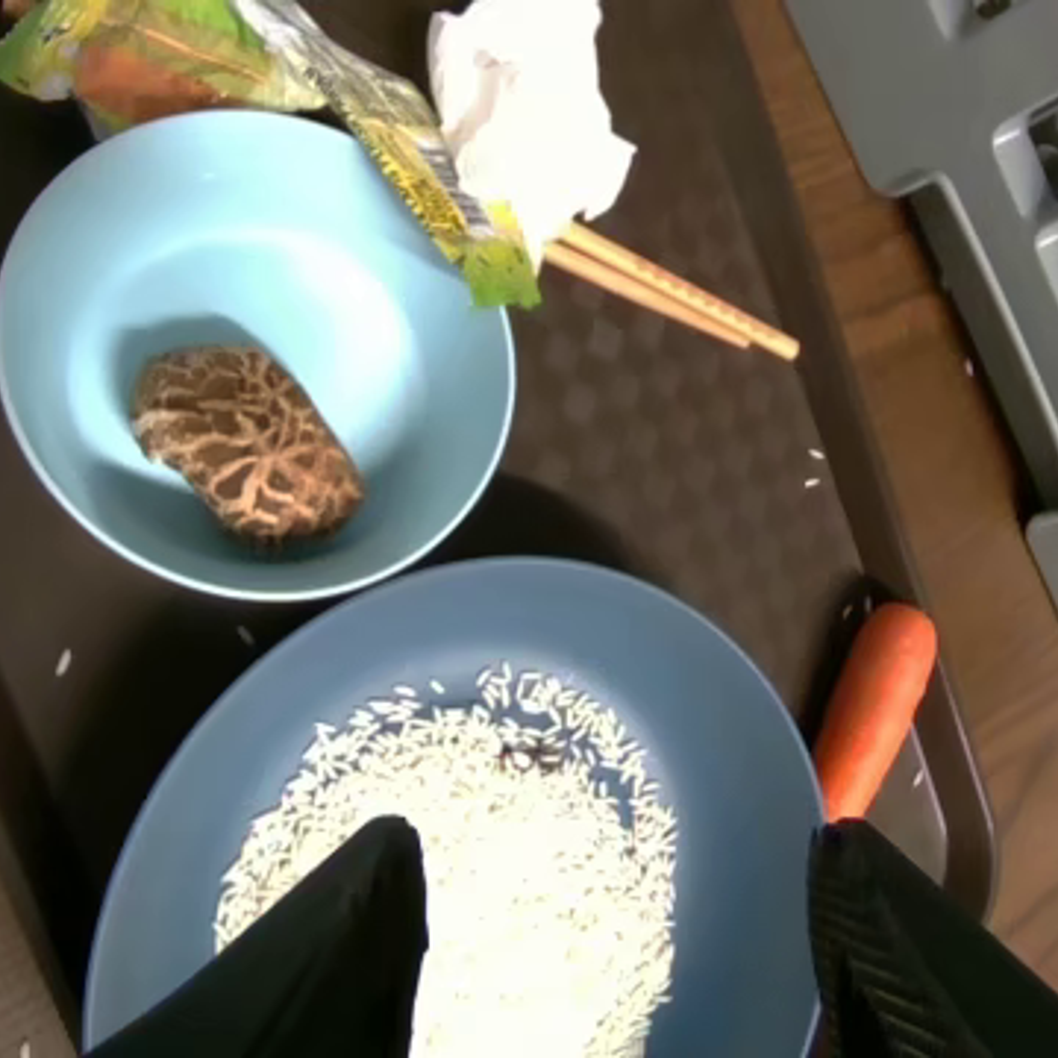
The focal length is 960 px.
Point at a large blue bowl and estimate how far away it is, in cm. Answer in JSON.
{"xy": [221, 230], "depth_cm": 25.3}
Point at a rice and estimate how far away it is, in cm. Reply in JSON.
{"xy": [509, 768], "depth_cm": 29.4}
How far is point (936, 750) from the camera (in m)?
0.376
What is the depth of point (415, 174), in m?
0.242
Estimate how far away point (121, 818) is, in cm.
24.8
